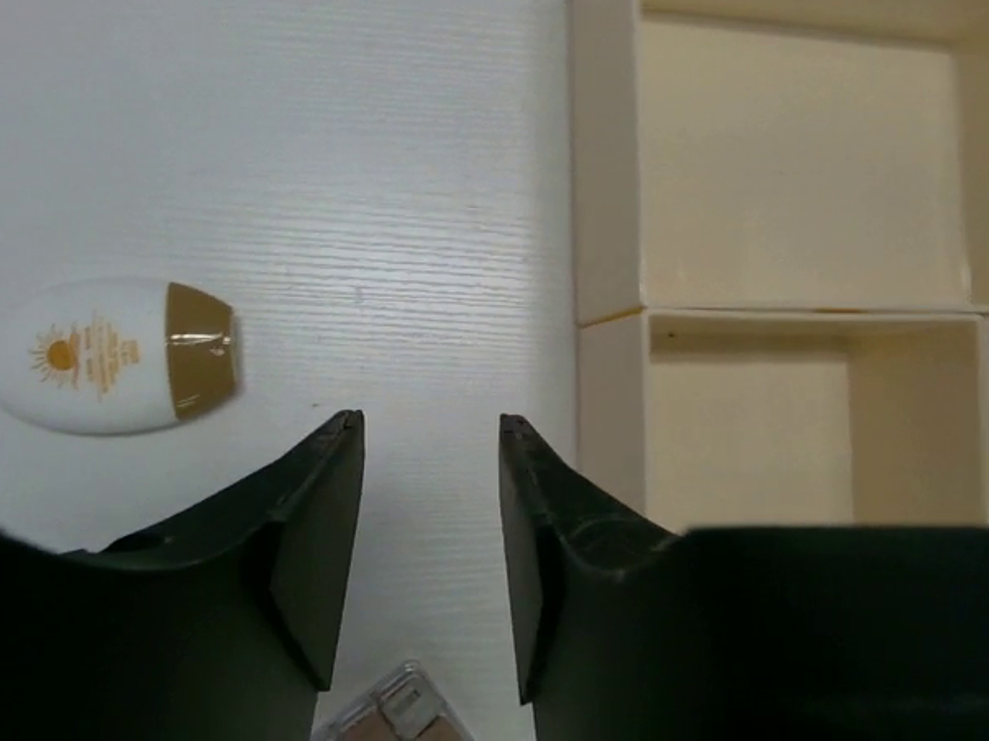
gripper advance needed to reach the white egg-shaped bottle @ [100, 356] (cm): 7.3
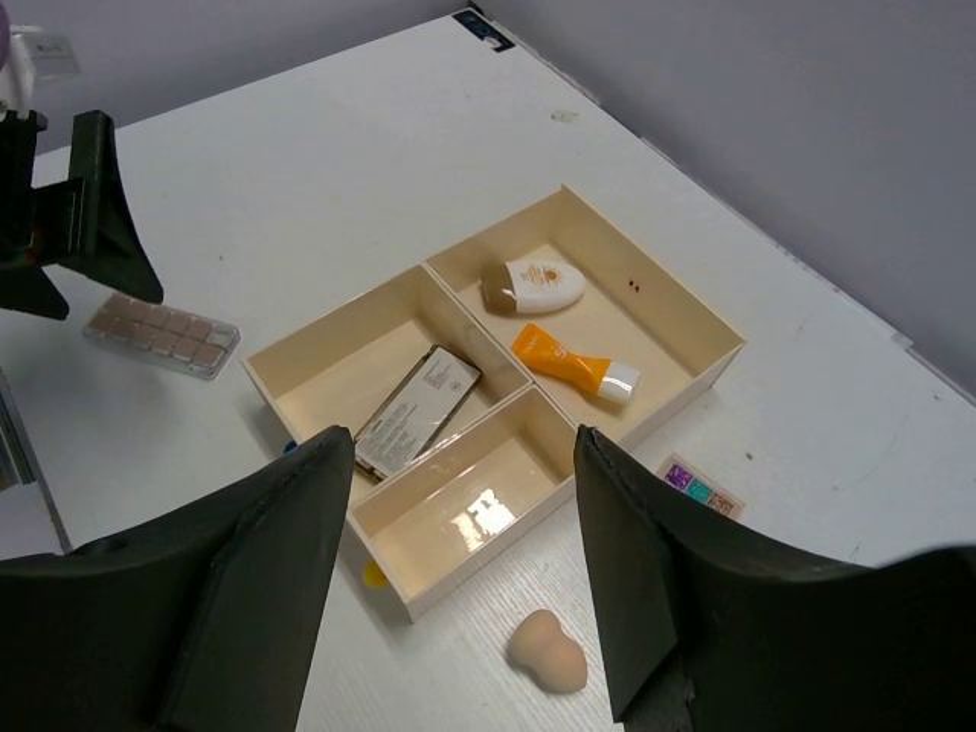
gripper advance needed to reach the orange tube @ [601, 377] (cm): 23.6
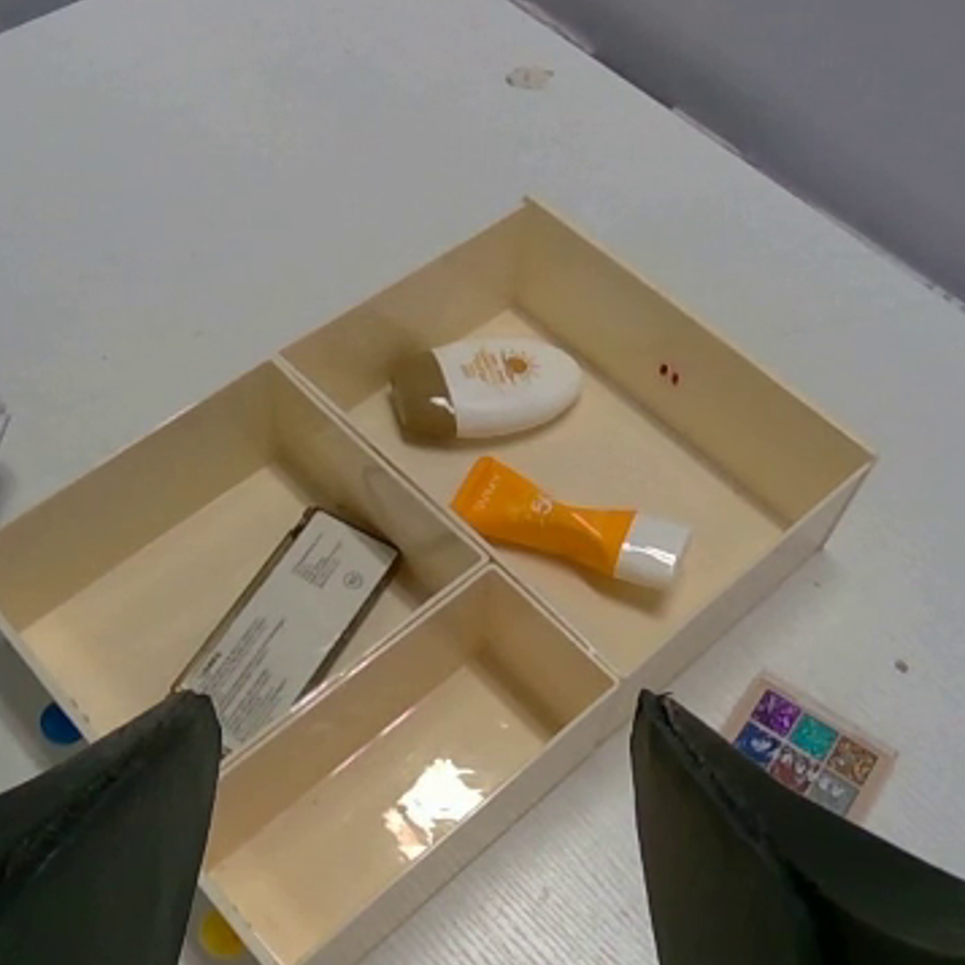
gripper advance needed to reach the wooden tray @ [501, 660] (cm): 19.9
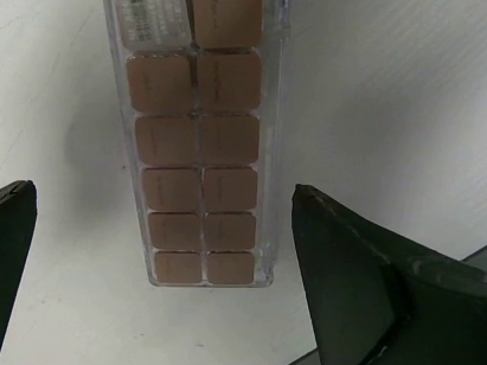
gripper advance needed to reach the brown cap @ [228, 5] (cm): 2.3
